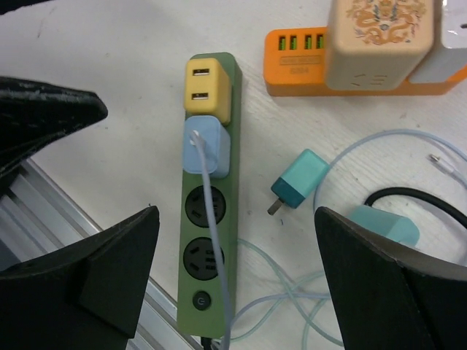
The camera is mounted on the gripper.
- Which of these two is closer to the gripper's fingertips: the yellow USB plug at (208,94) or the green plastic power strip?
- The yellow USB plug.
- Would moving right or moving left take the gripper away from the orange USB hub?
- Left.
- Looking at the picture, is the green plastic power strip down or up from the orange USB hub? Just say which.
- Down.
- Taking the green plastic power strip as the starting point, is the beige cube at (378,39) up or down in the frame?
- Up.
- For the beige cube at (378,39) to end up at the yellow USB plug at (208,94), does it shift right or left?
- Left.
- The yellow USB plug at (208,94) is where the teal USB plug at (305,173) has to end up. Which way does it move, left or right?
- Left.
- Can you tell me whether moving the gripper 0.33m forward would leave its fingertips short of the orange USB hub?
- No.
